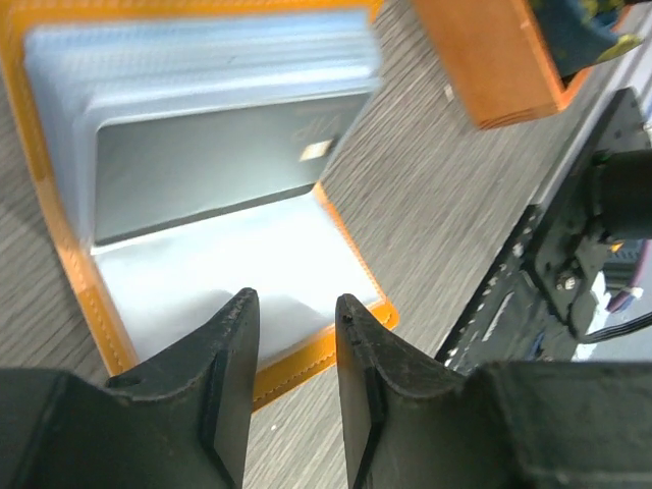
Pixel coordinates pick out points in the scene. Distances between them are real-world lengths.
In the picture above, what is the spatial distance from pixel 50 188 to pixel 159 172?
39 mm

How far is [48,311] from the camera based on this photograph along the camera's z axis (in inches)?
5.21

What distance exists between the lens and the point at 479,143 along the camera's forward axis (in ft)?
0.860

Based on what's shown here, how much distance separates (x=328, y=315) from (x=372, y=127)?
98 millimetres

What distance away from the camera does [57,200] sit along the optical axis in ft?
0.416

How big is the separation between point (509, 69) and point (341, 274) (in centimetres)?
13.8

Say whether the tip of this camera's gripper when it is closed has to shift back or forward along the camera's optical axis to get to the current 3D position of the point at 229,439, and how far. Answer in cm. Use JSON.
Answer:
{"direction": "back", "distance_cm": 6.3}

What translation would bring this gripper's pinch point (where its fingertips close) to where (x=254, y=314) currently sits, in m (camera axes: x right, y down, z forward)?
(-0.011, 0.002, -0.021)

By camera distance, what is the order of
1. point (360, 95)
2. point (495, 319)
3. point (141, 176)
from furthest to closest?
1. point (495, 319)
2. point (360, 95)
3. point (141, 176)

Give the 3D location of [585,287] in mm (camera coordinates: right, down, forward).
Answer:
(182, 31, 317)

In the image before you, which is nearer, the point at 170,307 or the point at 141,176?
the point at 141,176

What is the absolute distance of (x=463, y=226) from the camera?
0.254m

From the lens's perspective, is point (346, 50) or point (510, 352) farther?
point (510, 352)

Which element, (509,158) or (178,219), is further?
(509,158)

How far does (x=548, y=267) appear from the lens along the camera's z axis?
0.291 metres

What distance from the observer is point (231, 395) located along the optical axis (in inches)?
3.44

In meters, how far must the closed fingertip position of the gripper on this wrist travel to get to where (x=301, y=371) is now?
0.026

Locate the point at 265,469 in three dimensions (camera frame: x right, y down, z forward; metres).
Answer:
(-0.025, 0.093, 0.179)

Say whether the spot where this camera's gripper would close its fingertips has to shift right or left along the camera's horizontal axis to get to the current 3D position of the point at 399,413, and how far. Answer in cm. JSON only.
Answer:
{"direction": "right", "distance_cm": 1.9}

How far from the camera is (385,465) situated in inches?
2.51

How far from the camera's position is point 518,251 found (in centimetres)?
28.5

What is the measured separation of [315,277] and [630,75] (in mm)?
372

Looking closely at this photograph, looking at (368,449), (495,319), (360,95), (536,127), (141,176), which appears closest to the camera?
(368,449)

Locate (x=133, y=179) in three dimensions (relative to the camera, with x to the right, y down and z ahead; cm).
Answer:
(-5.0, -1.7, 11.2)

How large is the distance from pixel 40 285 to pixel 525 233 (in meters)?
0.269

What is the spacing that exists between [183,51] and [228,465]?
9.1 cm

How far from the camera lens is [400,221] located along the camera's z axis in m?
0.224
